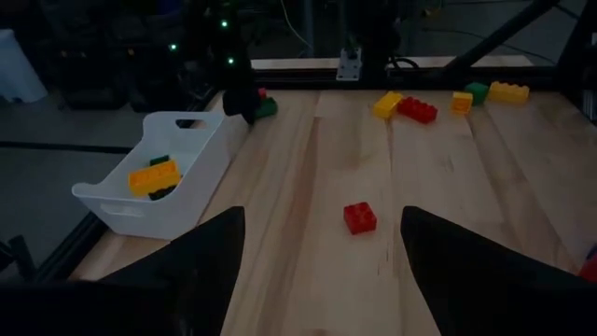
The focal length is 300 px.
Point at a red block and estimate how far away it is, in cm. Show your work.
Position in the image: (359, 217)
Edges: (356, 203), (363, 231)
Span in pixels = √((363 - 356)² + (231 - 203)²) = 29 px
Physical span ≈ 3.6 cm
Distance = focal length · physical span / span in pixels = 300 · 3.6 / 29 = 37.2 cm
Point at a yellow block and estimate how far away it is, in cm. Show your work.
Position in the image: (159, 176)
Edges: (130, 186), (177, 170)
Span in pixels = √((177 - 130)² + (186 - 170)²) = 50 px
Physical span ≈ 6.4 cm
Distance = focal length · physical span / span in pixels = 300 · 6.4 / 50 = 38.4 cm
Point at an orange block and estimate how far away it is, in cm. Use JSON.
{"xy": [461, 97], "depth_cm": 55.0}
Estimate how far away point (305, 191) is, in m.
0.44
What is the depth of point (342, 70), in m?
0.69
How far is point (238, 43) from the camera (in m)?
0.49
